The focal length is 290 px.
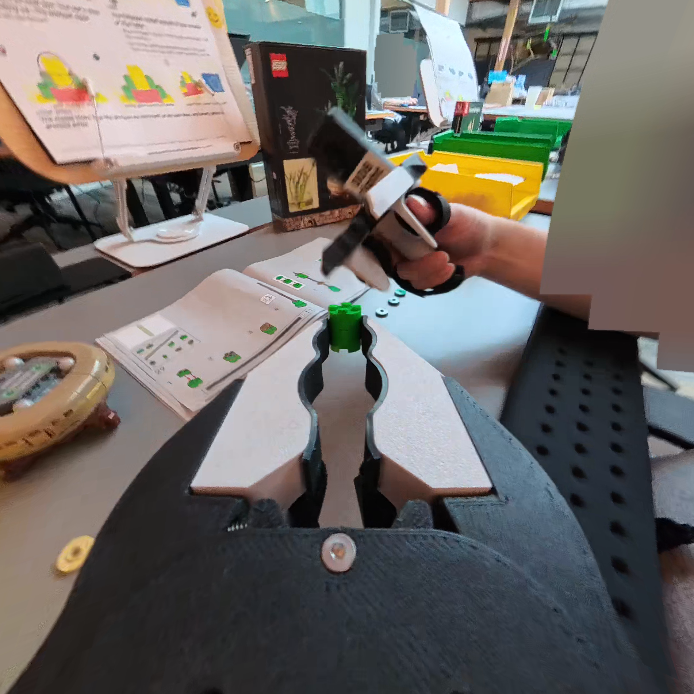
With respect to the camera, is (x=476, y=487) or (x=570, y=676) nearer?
(x=570, y=676)

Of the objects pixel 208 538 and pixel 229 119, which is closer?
pixel 208 538

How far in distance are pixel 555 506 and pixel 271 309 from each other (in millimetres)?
329

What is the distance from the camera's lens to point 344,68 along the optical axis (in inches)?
19.16

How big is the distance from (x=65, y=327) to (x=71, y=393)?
19.8 cm

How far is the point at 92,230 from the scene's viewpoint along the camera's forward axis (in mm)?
2204

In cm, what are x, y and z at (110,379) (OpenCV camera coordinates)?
(-18.3, 2.5, 22.8)

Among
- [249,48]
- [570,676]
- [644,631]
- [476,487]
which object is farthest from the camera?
[249,48]

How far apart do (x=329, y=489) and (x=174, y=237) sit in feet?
1.709

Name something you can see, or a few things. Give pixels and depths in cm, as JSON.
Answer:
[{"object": "open instruction booklet", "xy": [225, 331], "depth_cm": 33.4}, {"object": "paper stand", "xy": [122, 80], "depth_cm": 37.3}, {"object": "round green lego brick", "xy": [344, 328], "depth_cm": 13.5}, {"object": "gold disc", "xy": [72, 554], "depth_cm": 17.3}]

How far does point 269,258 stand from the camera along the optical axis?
0.487m

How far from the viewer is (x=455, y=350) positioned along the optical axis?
0.321 m

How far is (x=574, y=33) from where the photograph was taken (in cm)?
475.6

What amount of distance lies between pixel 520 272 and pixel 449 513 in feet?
1.004

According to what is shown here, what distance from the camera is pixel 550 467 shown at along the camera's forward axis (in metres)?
0.199

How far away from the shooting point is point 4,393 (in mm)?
196

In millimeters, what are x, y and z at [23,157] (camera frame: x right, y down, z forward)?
(-350, -205, 320)

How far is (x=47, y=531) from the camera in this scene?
0.183 m
